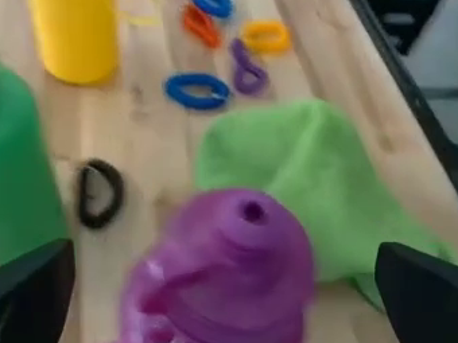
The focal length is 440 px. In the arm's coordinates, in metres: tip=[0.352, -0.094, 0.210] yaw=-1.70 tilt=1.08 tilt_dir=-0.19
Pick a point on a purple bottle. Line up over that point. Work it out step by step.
Purple bottle: pixel (224, 303)
Where the gripper would land: (225, 273)
Error right in the picture ~ 0.001 m
Error up in the picture ~ -0.003 m
Picture right, in the arm's axes = (cos(yaw), sin(yaw)) = (cos(-1.70), sin(-1.70)) = (-0.129, -0.992)
Picture up, in the arm's axes = (-sin(yaw), cos(yaw)) = (0.992, -0.129)
Move = error right * picture right + error up * picture up = 0.001 * (-0.129, -0.992) + (-0.003) * (0.992, -0.129) = (-0.003, -0.001) m
Goal = tip + move = (0.352, -0.094) + (-0.003, -0.001) = (0.349, -0.095) m
Length of the move = sqrt((-0.003)**2 + (-0.001)**2) = 0.003 m
Already lined up (within 0.02 m)? 0.003 < 0.02, so yes
